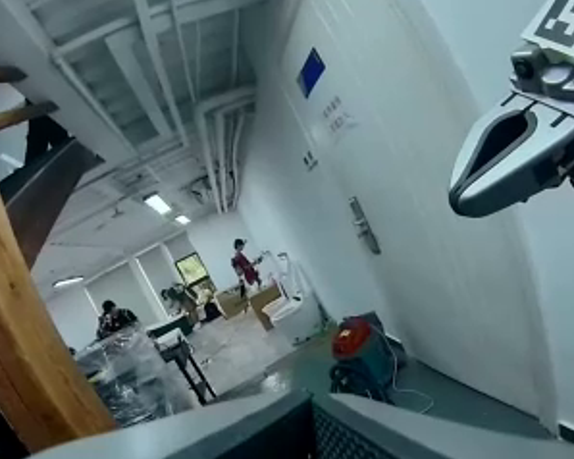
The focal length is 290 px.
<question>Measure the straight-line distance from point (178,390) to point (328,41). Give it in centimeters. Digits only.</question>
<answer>176.8</answer>
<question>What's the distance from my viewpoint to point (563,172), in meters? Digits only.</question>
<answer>0.157</answer>
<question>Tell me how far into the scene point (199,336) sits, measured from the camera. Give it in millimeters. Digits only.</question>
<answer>4740</answer>
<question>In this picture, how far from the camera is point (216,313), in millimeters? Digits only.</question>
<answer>4900</answer>
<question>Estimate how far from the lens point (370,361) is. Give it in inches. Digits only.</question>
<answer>62.6</answer>
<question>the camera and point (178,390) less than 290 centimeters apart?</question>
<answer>yes</answer>
